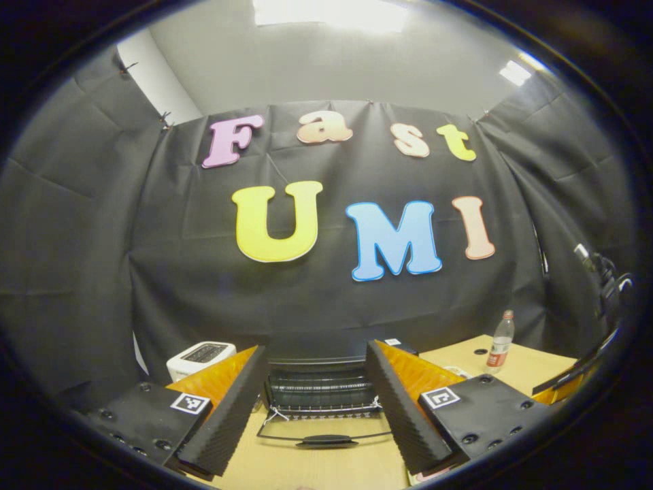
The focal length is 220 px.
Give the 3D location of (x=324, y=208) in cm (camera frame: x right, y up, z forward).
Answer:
(-0.5, 15.4, 80.0)

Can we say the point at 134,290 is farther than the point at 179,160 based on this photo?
No

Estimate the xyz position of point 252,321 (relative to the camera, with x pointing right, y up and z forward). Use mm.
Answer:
(-248, -294, 662)

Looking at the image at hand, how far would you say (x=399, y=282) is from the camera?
28.83 inches

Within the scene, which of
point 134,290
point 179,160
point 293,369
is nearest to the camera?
point 293,369

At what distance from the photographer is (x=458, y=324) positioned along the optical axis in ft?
2.293

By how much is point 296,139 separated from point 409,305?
961 mm

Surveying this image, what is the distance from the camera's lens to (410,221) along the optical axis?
799 millimetres

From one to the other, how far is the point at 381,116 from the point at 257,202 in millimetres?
921

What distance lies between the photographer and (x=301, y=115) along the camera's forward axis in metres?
1.013

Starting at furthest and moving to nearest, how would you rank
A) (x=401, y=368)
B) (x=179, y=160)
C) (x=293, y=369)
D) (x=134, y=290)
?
1. (x=179, y=160)
2. (x=134, y=290)
3. (x=293, y=369)
4. (x=401, y=368)

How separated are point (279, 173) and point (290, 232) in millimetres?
315

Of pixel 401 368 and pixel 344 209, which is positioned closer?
pixel 401 368

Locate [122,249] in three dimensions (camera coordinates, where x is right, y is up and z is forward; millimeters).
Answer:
(-803, -16, 575)

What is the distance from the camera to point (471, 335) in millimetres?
690

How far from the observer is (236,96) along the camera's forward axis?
2.019m

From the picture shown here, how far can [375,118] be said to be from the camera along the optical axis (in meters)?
1.015

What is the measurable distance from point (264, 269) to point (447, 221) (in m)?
0.758

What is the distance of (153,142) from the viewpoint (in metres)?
0.848

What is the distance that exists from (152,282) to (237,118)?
3.672 ft

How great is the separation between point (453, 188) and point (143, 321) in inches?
58.85

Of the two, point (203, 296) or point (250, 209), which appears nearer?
point (203, 296)

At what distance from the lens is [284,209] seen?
79.0cm
